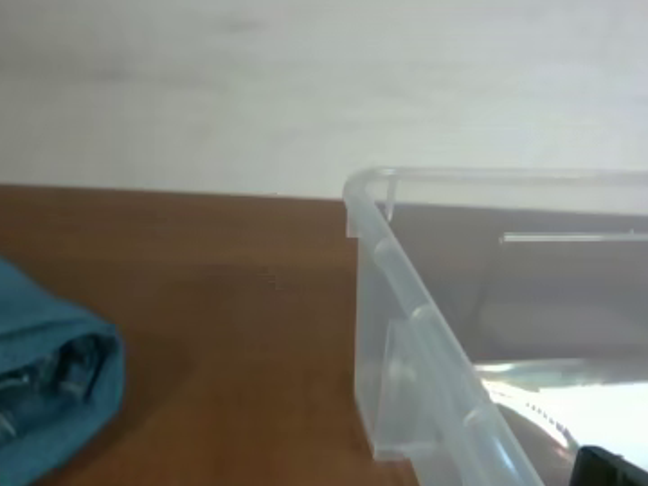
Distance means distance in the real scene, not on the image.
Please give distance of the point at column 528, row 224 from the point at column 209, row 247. Approximately 280 millimetres
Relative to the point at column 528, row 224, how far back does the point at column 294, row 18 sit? Approximately 203 millimetres
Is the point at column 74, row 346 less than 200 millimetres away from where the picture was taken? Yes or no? No
